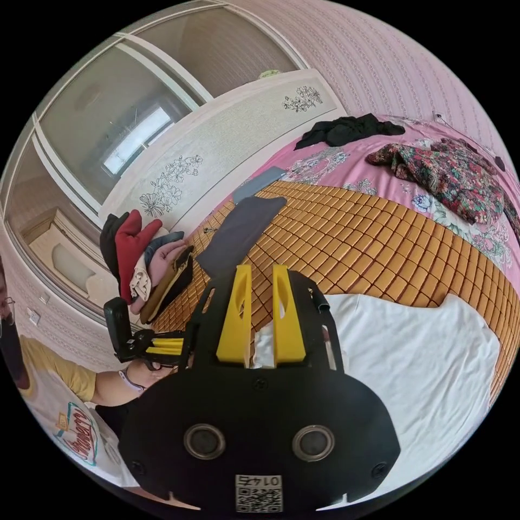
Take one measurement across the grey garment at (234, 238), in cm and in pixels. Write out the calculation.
True size ≈ 27.7 cm
Edges: (207, 274), (265, 198)
Apparent size = √((265 − 207)² + (274 − 198)²) = 96 px
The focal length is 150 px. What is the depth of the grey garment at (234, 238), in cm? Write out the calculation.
Distance from the camera = focal length × true size / apparent size = 150 × 27.7 / 96 = 43.3 cm
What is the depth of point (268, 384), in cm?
4.4
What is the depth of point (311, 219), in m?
0.32
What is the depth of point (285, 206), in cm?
40.8
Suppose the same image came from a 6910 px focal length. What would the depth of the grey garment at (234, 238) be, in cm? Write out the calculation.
Distance from the camera = focal length × true size / apparent size = 6910 × 27.7 / 96 = 1993.8 cm
